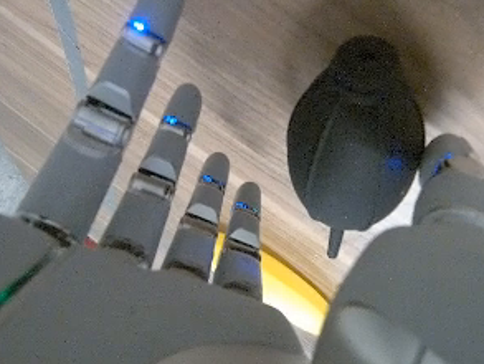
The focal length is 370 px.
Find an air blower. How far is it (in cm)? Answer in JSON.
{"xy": [355, 143], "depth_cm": 12.0}
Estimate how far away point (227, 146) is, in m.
0.24
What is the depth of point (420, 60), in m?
0.14
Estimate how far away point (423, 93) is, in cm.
14.5
